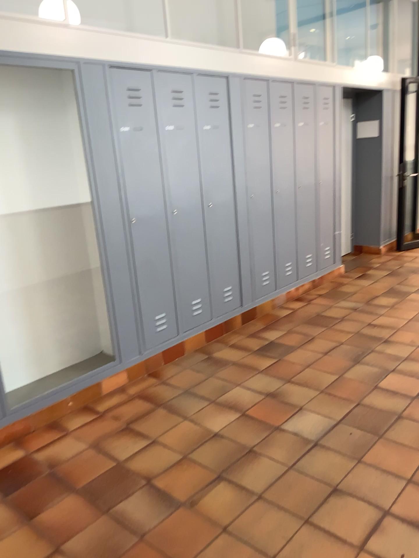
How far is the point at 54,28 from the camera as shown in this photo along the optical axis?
2.73m

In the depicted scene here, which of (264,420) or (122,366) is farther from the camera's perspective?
(122,366)

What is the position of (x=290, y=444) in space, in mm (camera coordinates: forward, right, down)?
(2549, 448, 943)

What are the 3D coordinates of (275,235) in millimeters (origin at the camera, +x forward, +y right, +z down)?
(4672, 668, -377)

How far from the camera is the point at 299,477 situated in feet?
7.51

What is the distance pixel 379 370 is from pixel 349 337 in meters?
0.63

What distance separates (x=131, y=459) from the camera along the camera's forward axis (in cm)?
251

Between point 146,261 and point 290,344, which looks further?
point 290,344

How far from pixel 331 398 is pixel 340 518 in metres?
1.02

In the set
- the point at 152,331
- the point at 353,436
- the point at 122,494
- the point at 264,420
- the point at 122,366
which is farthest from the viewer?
the point at 152,331

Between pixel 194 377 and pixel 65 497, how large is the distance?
4.36 feet

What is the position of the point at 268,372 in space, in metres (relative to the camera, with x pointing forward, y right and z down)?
(3.40, 0.44, 0.73)

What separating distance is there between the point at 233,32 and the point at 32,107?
240 cm

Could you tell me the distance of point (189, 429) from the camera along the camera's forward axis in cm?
276

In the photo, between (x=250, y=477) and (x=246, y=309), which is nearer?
(x=250, y=477)

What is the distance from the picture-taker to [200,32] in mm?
4203

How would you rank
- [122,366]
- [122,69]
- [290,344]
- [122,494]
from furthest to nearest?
1. [290,344]
2. [122,366]
3. [122,69]
4. [122,494]

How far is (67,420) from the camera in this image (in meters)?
2.91

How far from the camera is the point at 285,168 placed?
15.3 feet

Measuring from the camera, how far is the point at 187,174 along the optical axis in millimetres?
3648

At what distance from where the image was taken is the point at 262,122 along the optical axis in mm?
4305

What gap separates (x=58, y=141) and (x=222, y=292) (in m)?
1.84

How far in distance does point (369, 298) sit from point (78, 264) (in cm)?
295
